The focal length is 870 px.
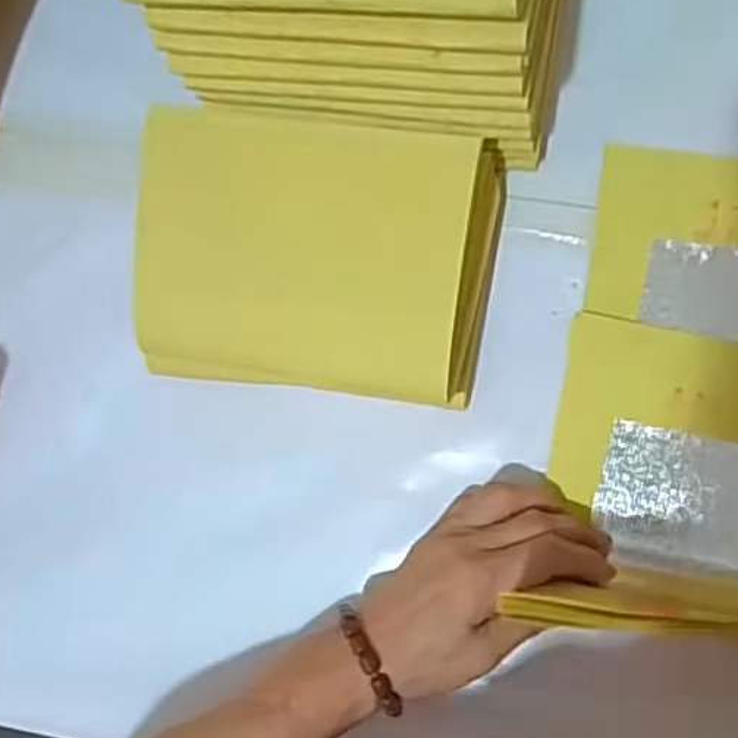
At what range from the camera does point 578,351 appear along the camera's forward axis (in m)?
0.427

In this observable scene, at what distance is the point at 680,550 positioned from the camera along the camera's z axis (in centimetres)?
40.2

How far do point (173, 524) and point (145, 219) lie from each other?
20.2cm

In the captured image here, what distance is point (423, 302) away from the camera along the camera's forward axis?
1.324 ft

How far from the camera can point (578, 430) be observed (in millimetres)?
426

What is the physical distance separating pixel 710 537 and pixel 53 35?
0.436 m

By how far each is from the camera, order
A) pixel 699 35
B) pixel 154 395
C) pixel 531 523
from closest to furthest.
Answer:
pixel 531 523
pixel 699 35
pixel 154 395

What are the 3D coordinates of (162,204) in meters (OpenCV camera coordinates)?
(-0.094, -0.072, 0.450)

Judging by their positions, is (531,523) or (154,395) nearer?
(531,523)

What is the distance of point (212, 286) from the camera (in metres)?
0.444

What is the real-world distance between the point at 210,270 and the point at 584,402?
192mm

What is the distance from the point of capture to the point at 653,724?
1.442 feet

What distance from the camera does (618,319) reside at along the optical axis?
1.393 ft

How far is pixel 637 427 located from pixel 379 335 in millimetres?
133

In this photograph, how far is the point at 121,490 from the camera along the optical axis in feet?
1.784

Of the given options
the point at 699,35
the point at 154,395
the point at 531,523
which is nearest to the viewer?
the point at 531,523

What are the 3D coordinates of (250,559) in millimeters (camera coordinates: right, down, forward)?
(-77, 130, 578)

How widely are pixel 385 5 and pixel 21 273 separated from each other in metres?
0.269

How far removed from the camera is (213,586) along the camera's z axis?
0.576 metres

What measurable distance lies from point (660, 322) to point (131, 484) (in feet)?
1.066

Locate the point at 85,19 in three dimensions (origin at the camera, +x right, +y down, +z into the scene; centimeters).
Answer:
(-14.6, -17.8, 53.0)

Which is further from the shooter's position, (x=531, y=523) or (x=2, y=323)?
(x=2, y=323)
